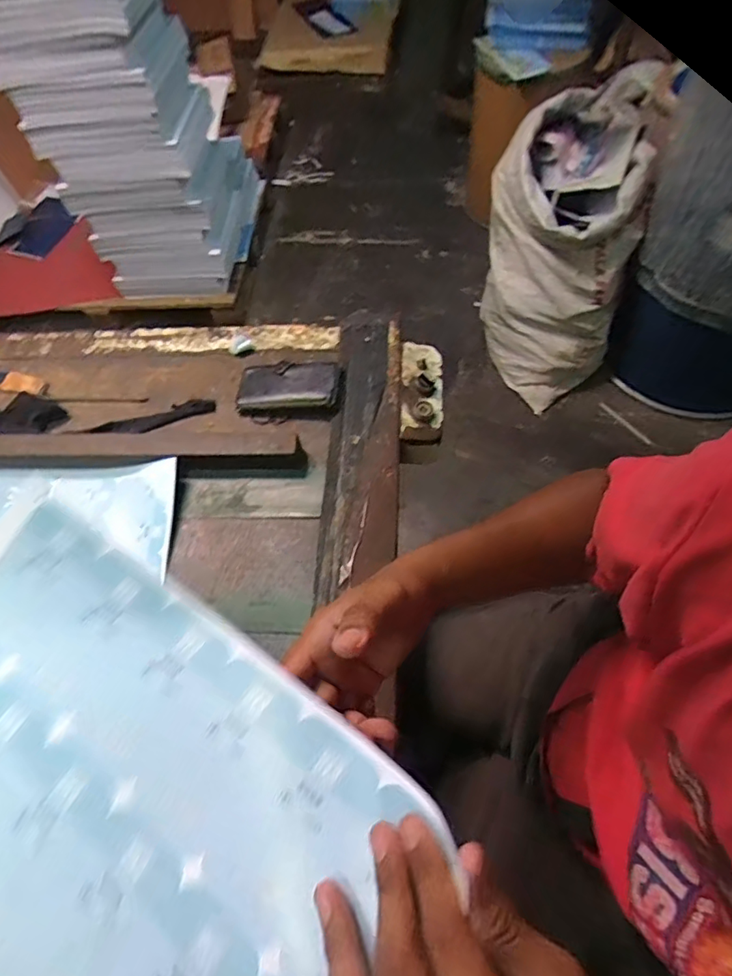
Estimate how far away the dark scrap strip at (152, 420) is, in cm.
77.1
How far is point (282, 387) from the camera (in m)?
0.776
